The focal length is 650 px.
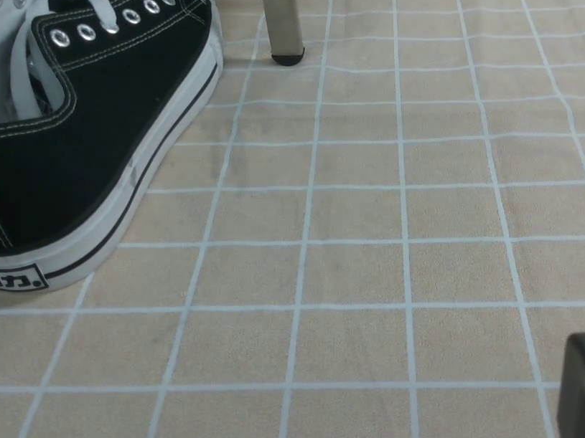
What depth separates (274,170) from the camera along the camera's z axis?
1.149 ft

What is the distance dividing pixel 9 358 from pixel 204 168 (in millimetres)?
134

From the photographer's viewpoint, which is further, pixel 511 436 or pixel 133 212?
pixel 133 212

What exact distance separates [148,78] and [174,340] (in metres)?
0.146

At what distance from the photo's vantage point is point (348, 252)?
0.990 ft

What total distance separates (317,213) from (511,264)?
0.315 feet

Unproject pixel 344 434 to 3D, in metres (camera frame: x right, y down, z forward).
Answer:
(0.019, 0.079, 0.237)

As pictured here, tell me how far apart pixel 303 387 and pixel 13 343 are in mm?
126

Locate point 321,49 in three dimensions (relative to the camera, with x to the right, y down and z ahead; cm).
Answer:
(2.0, -11.3, 43.6)

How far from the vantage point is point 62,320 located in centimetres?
29.2

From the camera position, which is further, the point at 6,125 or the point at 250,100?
the point at 250,100

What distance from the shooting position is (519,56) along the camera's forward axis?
40.6cm

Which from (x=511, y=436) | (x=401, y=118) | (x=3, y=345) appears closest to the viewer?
(x=511, y=436)

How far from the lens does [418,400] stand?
242 millimetres

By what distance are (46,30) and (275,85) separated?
13.7 cm

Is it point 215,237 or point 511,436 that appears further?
point 215,237

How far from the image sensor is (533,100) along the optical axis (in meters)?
0.371

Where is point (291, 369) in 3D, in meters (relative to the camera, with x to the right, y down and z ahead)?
(-0.001, 0.060, 0.260)

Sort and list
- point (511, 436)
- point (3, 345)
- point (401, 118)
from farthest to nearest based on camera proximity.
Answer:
point (401, 118) > point (3, 345) > point (511, 436)

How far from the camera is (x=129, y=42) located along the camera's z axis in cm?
35.2

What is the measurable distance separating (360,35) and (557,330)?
0.860 feet

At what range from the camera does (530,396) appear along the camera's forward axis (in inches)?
9.36

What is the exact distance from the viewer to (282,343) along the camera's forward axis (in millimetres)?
269
